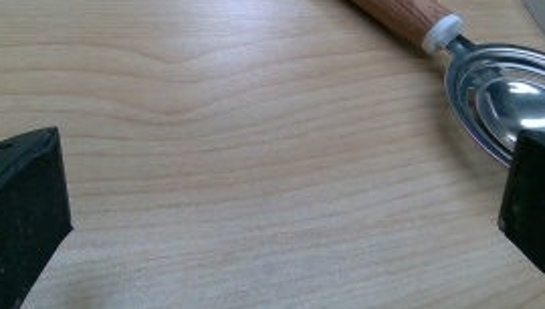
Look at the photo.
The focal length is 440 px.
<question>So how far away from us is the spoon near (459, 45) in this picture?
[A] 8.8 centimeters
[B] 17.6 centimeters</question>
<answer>B</answer>
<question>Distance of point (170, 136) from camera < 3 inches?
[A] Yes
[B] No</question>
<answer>B</answer>
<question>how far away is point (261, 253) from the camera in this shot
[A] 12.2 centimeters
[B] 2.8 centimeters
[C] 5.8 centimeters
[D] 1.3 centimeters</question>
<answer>A</answer>
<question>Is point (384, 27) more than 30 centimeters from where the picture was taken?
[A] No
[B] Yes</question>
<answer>A</answer>
